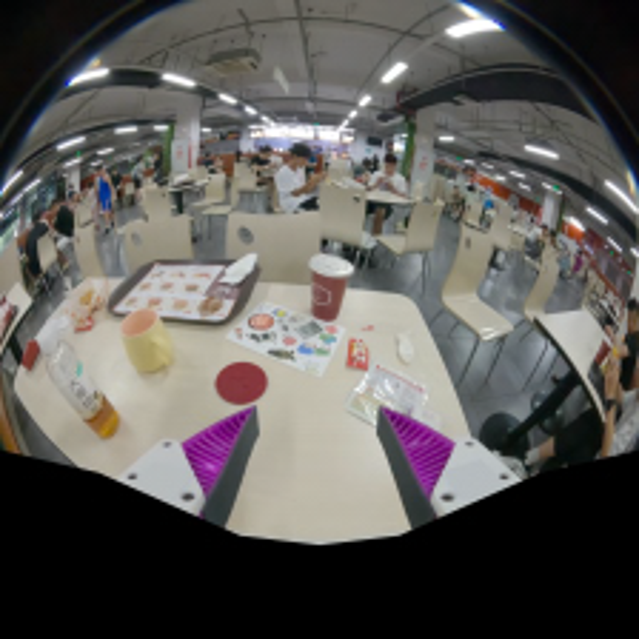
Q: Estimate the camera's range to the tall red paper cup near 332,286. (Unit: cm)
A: Its depth is about 50 centimeters.
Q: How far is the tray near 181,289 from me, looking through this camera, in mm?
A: The camera is 592 millimeters from the tray near 181,289.
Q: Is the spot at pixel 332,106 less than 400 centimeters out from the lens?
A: no
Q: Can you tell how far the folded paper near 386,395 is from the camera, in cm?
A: Looks like 41 centimeters.
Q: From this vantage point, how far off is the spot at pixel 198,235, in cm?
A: Looks like 326 centimeters.
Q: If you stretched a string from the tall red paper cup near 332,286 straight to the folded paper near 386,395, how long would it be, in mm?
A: About 236 millimeters, straight-line.
